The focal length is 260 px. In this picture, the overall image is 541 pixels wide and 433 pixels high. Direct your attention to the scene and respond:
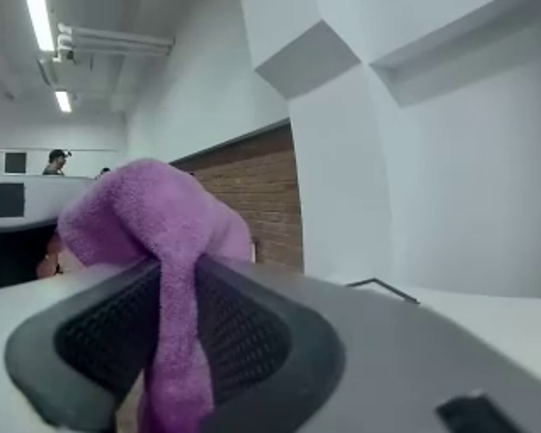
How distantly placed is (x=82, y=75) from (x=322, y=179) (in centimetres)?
362.1

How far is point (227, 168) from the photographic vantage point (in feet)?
6.617

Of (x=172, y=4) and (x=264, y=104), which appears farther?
(x=172, y=4)

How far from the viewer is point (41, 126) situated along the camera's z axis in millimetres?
3686

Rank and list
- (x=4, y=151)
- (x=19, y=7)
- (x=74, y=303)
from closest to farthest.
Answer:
(x=74, y=303), (x=19, y=7), (x=4, y=151)

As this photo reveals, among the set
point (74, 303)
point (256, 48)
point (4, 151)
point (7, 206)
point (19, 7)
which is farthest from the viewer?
point (4, 151)

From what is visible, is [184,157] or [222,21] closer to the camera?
[222,21]

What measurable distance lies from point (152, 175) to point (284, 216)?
149.0 cm

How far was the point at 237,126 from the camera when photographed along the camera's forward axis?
5.136 feet

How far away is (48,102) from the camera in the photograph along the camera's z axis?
12.003 ft

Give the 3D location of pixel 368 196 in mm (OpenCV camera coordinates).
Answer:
(326, -57, 904)

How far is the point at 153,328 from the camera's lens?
10.6 centimetres

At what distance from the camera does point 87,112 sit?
415.4 cm

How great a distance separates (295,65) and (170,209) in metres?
0.993

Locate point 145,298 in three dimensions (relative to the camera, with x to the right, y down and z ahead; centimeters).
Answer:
(-4.5, 3.4, 9.4)

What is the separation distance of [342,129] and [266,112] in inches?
21.68

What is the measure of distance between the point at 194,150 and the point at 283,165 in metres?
0.982

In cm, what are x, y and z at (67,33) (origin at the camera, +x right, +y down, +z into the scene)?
(-190.1, -171.4, 150.2)

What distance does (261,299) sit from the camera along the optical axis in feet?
0.276

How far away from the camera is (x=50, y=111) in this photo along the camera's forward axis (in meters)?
3.716

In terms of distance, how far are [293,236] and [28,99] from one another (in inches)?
233.46

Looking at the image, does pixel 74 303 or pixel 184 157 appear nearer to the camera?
pixel 74 303

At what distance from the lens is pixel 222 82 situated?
5.309 ft
